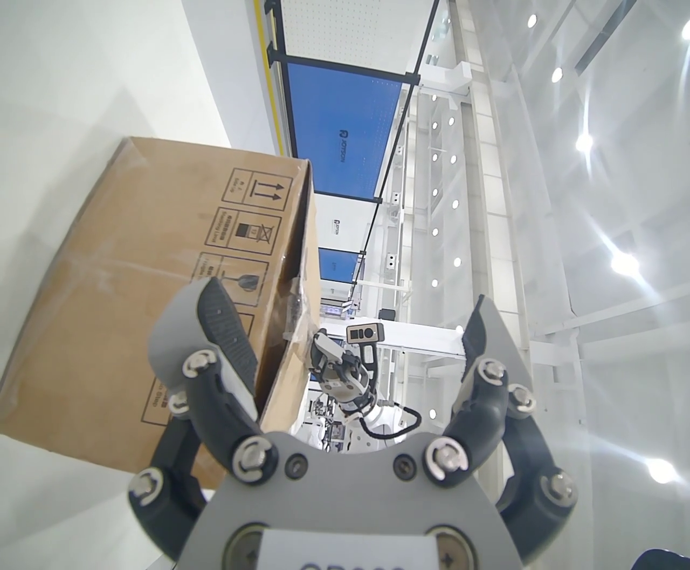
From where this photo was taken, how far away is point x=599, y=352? 146.9 inches
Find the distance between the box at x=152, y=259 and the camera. 7.0 inches
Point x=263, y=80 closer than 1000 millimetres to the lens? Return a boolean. false
